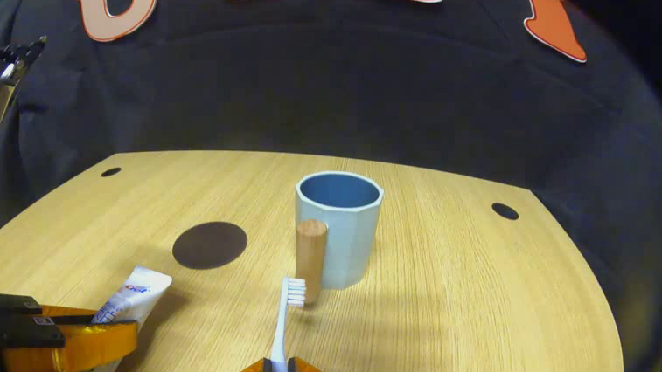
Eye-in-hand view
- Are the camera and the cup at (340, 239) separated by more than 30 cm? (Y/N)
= N
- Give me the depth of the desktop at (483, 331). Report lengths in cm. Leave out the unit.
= 21.5
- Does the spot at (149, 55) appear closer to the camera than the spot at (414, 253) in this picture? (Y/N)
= N
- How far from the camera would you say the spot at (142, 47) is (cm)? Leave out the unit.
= 44.2
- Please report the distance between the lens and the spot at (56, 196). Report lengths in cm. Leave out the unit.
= 42.3
